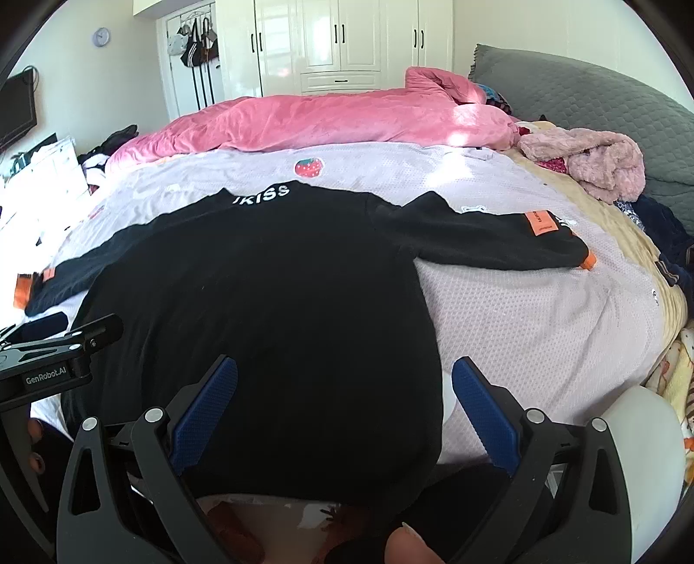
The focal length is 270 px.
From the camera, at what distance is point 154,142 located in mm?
714

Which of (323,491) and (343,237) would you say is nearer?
(323,491)

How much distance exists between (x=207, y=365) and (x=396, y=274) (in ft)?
0.624

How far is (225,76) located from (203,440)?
3.008 meters

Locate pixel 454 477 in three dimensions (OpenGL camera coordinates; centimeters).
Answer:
(8.1, -14.1, -14.7)

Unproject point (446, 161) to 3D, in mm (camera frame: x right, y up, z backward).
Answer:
(230, 282, -524)

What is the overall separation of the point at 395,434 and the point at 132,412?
0.228 m

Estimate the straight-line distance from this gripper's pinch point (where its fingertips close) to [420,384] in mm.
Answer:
86

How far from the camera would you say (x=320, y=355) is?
0.204 m

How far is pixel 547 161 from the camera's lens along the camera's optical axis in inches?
25.19

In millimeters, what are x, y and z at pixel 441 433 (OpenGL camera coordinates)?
(71, -109, -165)

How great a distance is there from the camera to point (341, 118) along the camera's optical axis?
528 millimetres

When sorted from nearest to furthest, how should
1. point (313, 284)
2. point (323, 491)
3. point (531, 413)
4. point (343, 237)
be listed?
point (531, 413) < point (323, 491) < point (313, 284) < point (343, 237)

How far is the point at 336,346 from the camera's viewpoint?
0.686 feet

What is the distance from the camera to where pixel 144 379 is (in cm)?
18.2

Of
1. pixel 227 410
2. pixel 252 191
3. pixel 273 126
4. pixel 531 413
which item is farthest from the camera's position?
pixel 273 126

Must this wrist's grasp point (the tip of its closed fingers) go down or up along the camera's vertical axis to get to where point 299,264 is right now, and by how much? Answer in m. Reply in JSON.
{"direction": "up", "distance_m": 0.059}

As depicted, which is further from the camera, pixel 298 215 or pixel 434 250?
pixel 298 215

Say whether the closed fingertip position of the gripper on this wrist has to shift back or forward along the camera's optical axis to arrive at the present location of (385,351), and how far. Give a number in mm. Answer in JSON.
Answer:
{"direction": "forward", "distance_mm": 74}

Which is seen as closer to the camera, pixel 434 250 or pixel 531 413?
pixel 531 413

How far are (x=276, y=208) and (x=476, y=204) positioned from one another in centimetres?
31.9

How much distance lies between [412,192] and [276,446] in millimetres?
404

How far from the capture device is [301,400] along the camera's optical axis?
18.2 cm

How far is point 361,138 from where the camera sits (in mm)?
556

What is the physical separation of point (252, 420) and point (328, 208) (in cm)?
27.8

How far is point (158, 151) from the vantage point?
69.7 cm

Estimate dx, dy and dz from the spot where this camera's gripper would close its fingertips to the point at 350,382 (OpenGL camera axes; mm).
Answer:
(3, -35, -60)
